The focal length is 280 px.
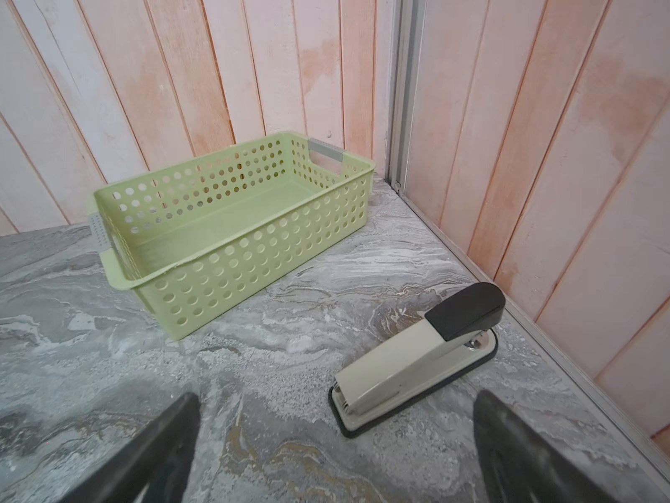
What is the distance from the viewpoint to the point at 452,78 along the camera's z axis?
0.37 meters

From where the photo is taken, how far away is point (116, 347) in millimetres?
272

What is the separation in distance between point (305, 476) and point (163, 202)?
35.2 cm

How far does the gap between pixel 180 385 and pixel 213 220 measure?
0.782ft

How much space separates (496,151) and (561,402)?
24.9 cm

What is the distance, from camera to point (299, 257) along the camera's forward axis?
0.32 meters

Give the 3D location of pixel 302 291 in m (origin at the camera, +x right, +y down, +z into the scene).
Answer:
(-0.036, 0.041, 0.312)

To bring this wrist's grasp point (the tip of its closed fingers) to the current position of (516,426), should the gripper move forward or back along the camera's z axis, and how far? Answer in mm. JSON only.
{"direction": "back", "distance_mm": 21}

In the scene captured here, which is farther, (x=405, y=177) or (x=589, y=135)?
(x=405, y=177)

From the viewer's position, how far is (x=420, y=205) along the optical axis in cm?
51.3

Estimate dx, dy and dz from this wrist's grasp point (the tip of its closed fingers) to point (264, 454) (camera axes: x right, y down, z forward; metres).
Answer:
(-0.049, 0.084, 0.105)

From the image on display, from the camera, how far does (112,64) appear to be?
14.51 inches

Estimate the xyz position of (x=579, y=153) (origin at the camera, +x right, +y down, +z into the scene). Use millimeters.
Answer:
(218, -82, 248)

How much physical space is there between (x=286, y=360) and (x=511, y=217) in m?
0.29

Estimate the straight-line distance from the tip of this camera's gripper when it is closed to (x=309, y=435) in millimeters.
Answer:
137

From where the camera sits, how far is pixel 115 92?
1.261ft

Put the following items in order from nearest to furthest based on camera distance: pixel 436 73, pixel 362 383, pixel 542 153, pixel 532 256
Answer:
1. pixel 362 383
2. pixel 542 153
3. pixel 532 256
4. pixel 436 73

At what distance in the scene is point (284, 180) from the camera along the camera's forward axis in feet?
1.61

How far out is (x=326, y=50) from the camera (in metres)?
0.42

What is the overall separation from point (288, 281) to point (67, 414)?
20.7cm

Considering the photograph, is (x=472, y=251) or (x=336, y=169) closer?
(x=472, y=251)

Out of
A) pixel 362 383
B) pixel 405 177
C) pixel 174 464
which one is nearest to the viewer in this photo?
pixel 174 464

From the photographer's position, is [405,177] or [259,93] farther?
[405,177]

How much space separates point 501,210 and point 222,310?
1.109ft

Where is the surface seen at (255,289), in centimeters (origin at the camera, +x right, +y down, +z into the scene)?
(-8.5, 3.8, 30.0)

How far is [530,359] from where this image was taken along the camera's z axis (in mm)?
242

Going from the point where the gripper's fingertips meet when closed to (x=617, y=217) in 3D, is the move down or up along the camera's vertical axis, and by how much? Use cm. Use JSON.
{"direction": "up", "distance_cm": 7.5}
